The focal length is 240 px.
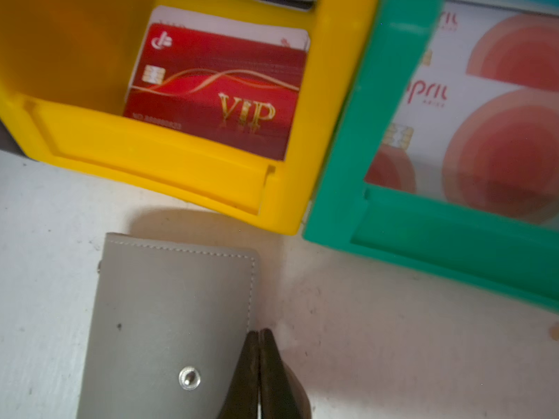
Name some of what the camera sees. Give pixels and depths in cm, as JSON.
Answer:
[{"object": "round metal snap stud", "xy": [189, 378], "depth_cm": 9.5}, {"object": "flat grey stitched card holder", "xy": [169, 315], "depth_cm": 9.7}, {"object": "red VIP card", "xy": [217, 98], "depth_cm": 11.5}, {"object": "green plastic bin", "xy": [445, 224], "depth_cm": 7.4}, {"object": "yellow plastic bin", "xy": [154, 163], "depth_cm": 8.5}]

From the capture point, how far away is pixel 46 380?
0.112 metres

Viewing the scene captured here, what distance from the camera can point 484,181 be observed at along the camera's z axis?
0.353ft

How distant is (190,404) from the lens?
9.4 cm

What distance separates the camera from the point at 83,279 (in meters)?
0.118

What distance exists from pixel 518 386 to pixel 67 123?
0.211 m

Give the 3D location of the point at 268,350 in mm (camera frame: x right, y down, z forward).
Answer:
(-4, 45, 80)

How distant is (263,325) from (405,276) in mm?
72

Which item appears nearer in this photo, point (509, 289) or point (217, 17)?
point (509, 289)

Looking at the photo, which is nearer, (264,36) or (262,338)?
(262,338)

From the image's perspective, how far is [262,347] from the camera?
82mm

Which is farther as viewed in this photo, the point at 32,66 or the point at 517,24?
the point at 517,24

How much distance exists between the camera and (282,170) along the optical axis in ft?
0.238

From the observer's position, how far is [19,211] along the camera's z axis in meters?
0.123

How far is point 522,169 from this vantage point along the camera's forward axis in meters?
0.106

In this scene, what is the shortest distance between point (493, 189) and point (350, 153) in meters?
0.086

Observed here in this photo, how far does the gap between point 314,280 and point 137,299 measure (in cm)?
8.1

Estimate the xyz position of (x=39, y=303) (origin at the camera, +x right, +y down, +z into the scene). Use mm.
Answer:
(-131, 48, 117)
